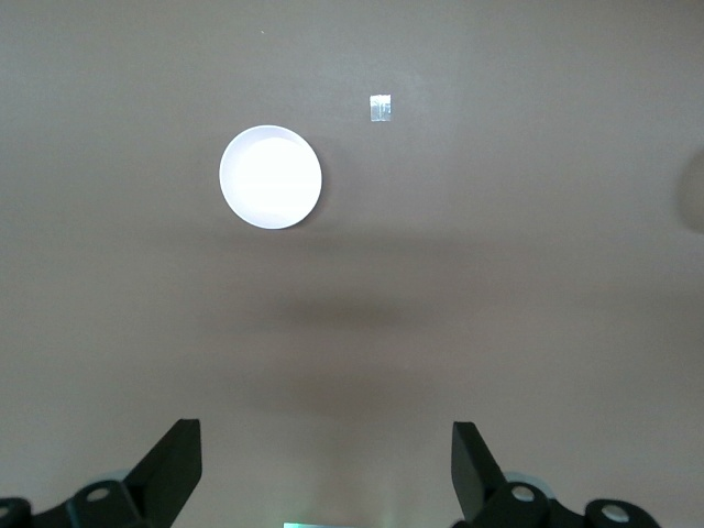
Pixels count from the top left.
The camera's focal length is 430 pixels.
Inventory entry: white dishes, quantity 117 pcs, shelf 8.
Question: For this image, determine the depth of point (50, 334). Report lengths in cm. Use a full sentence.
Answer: The distance between the camera and point (50, 334) comes out to 60.8 centimeters.

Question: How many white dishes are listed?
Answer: The entry lists 117 pcs of white dishes.

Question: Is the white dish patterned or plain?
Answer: It looks plain white, with no visible pattern.

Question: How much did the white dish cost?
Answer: Can't tell from the photo.

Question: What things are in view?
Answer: A round white dish, a small shiny square, and two black gripper fingers.

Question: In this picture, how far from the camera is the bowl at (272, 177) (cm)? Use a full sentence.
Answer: From the viewpoint of this photo, the bowl at (272, 177) is 53.9 centimeters away.

